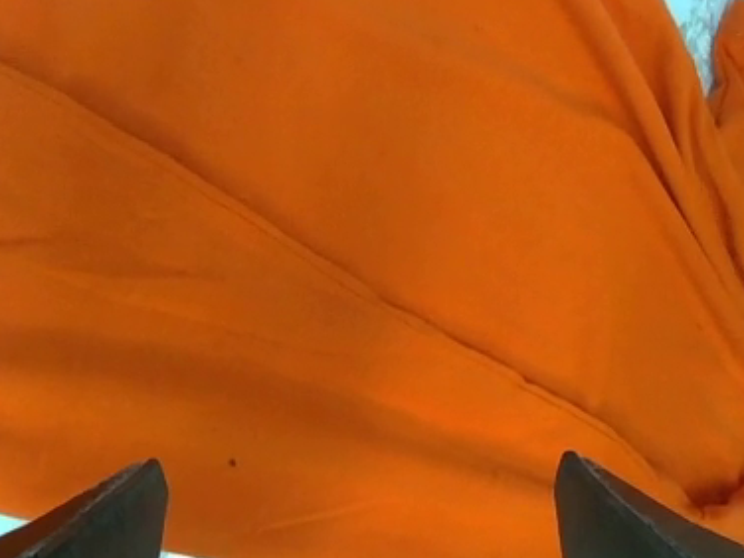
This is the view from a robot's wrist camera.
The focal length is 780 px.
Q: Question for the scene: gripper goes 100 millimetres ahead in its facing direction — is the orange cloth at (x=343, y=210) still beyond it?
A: yep
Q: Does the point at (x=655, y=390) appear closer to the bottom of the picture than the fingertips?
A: nope
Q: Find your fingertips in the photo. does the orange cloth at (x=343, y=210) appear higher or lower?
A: higher
